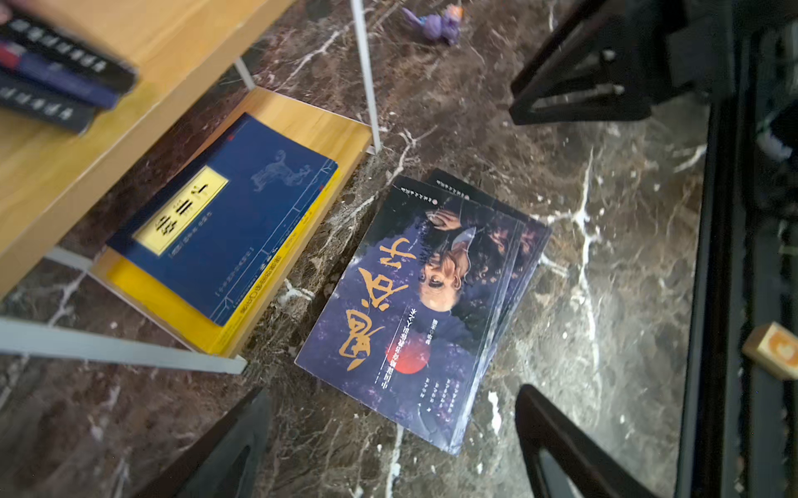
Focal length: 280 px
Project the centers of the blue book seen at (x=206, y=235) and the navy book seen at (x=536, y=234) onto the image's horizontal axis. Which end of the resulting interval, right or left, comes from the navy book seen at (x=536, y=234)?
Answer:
right
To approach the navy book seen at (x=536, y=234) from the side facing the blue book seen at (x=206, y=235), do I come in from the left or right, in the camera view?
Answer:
left
